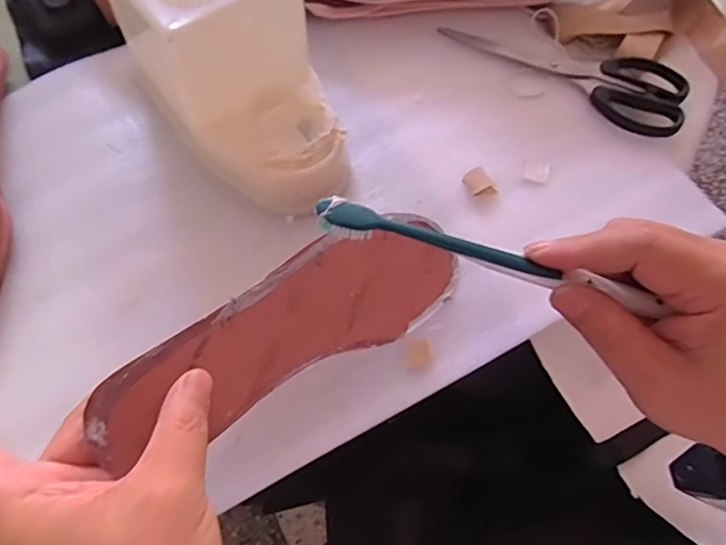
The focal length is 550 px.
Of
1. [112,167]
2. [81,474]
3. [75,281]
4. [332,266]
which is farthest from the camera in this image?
[112,167]

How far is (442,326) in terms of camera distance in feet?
1.200

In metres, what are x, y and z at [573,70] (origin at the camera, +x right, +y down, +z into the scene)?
(0.170, -0.164, 0.468)

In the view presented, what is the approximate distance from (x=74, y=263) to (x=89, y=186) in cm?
6.4

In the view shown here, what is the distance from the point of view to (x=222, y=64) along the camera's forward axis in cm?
34.7

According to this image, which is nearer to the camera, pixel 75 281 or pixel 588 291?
pixel 588 291

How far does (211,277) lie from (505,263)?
196 millimetres

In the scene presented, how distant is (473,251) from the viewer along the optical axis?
27.4cm

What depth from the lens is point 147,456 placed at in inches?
8.54

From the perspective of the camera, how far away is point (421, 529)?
44.2cm

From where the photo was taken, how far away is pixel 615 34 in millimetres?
481

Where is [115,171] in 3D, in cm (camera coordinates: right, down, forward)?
(-18.7, -7.5, 40.8)

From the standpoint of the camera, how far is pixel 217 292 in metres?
0.359

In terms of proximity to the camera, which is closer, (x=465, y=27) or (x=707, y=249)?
(x=707, y=249)

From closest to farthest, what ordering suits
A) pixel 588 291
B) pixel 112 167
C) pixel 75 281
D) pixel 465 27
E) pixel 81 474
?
pixel 81 474 < pixel 588 291 < pixel 75 281 < pixel 112 167 < pixel 465 27

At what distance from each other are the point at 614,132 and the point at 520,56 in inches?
3.92

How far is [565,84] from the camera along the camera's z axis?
45.9cm

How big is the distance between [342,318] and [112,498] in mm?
151

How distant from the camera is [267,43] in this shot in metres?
0.356

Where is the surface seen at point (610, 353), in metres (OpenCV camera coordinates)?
(0.115, 0.039, 0.262)

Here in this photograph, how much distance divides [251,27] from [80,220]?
0.183 metres

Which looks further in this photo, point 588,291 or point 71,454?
point 588,291

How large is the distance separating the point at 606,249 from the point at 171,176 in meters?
0.298
